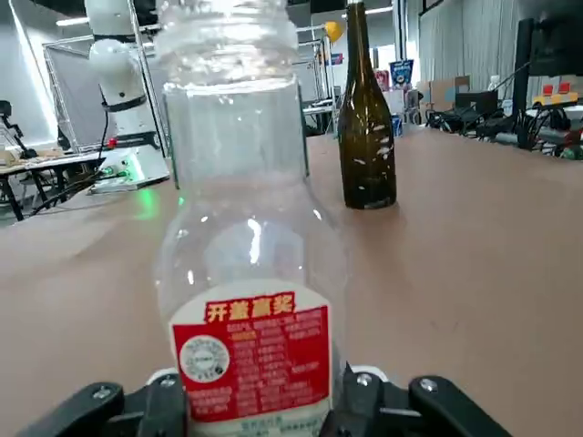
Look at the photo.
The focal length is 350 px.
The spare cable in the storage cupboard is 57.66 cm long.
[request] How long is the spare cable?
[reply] 57.66 cm long
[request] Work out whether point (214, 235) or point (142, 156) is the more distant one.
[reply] point (142, 156)
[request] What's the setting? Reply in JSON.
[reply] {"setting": "robotics lab or workshop"}
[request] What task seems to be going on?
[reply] A gripper seems to be grasping or holding a clear bottle.
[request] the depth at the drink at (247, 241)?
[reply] 9.9 cm
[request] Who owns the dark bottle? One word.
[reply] Unknown
